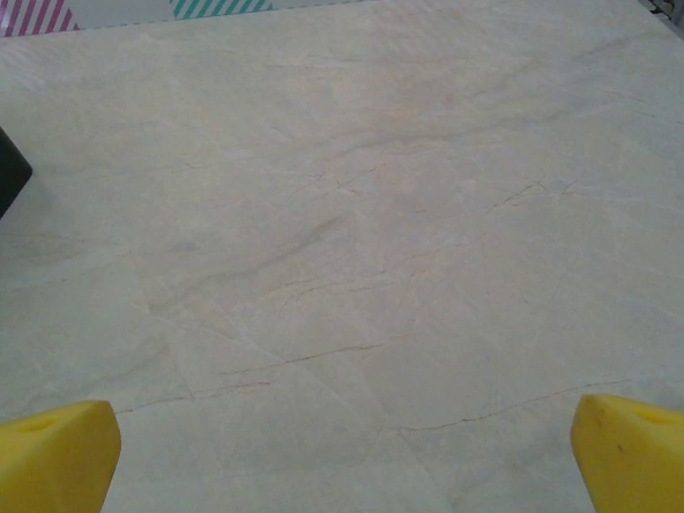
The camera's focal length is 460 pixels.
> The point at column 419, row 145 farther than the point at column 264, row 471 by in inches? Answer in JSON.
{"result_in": 4.0}
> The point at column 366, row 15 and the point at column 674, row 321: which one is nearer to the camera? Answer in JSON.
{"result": "point at column 674, row 321"}
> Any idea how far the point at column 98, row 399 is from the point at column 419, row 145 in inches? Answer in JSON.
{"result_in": 7.7}
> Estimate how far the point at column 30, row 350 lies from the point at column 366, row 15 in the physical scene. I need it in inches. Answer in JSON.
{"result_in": 12.7}
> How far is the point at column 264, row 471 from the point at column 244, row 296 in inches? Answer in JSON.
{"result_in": 2.8}
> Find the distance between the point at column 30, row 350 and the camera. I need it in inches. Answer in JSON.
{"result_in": 7.3}
